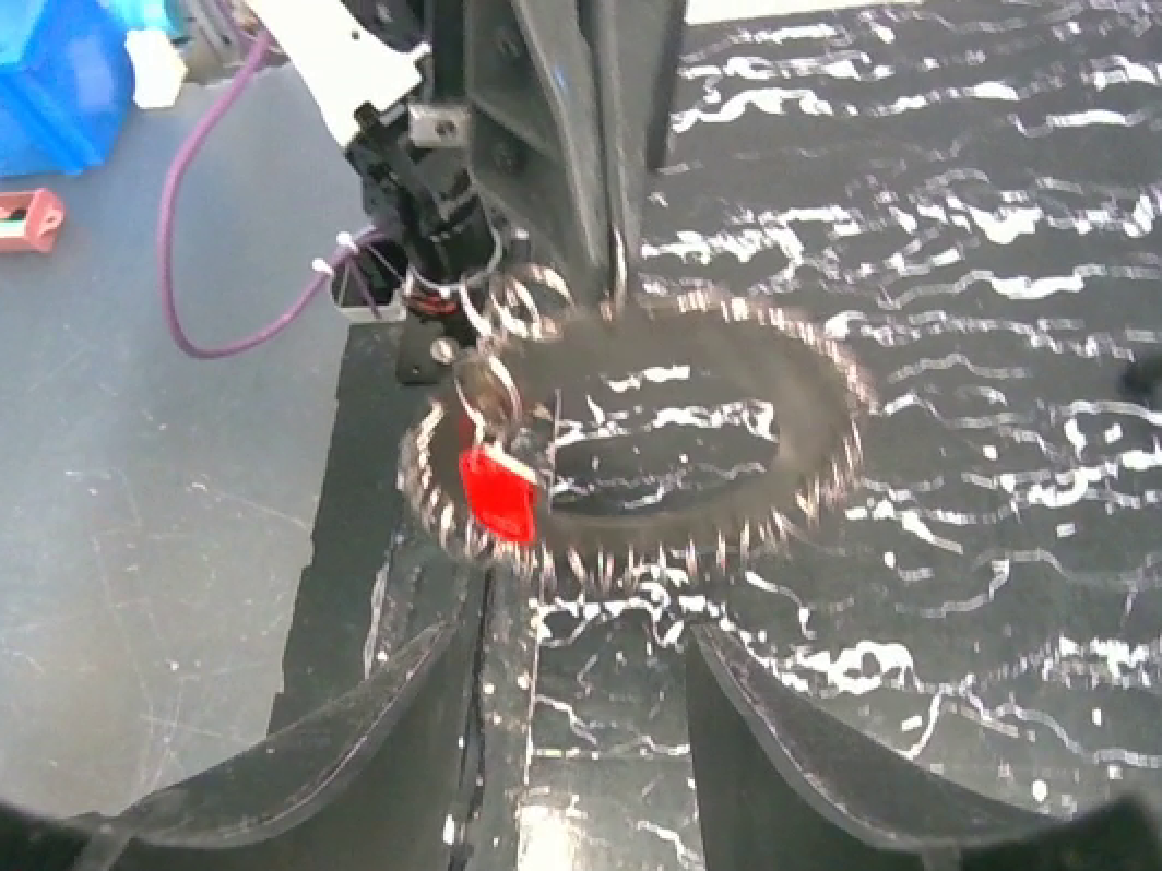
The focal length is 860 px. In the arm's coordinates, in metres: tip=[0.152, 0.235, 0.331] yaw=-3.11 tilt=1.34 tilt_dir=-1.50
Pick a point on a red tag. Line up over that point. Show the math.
Red tag: at (501, 492)
Going straight down, the gripper lands at: (676, 857)
Error right in the picture ≈ -0.029 m
Error up in the picture ≈ 0.064 m
Picture right, in the arm's axes = (cos(yaw), sin(yaw)) = (cos(-3.11), sin(-3.11)) = (-1.000, -0.032)
Picture up, in the arm's axes = (-sin(yaw), cos(yaw)) = (0.032, -1.000)
Move = error right × picture right + error up × picture up = -0.029 × (-1.000, -0.032) + 0.064 × (0.032, -1.000) = (0.031, -0.063) m
Goal = tip + move = (0.152, 0.235) + (0.031, -0.063) = (0.183, 0.172) m
Distance to move = √(0.031² + (-0.063)²) = 0.070 m
Lined up to begin with (within 0.02 m)? 0.070 ≥ 0.02, so no
